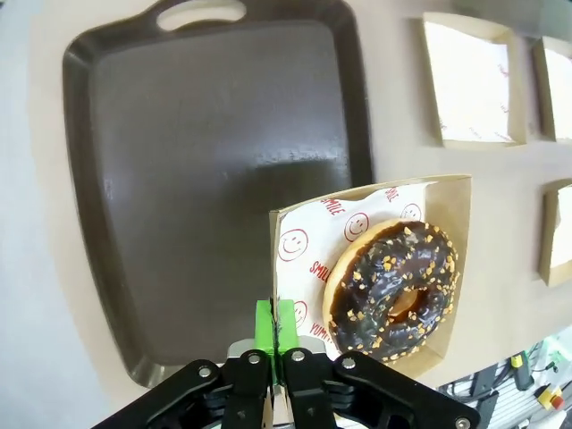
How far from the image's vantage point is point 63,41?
0.825ft

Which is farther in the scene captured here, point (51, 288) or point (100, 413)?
point (100, 413)

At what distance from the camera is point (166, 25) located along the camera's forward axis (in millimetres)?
261

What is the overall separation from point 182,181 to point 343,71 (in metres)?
0.188

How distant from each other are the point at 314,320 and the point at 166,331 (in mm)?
221

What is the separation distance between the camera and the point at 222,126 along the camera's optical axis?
0.290 meters

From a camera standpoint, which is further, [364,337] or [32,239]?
[32,239]

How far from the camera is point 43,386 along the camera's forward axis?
33.3 centimetres

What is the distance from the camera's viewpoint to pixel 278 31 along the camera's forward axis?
27.6 centimetres

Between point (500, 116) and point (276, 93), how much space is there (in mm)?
271

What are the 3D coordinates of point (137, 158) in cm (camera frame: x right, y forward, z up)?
(-14.4, 28.7, 5.8)

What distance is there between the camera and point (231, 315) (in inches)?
12.96

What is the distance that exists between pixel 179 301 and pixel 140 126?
0.598 feet

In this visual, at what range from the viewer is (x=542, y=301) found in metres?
0.389

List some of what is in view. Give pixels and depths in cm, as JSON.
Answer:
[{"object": "box", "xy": [303, 241], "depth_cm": 15.5}, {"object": "donut", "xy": [391, 290], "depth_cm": 15.9}, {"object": "tray", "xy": [215, 160], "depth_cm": 29.5}]

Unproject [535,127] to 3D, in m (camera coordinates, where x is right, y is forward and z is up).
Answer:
(0.333, 0.327, 0.122)

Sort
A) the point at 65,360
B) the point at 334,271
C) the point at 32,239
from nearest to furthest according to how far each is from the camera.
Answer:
the point at 334,271, the point at 32,239, the point at 65,360

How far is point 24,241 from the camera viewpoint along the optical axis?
0.291m
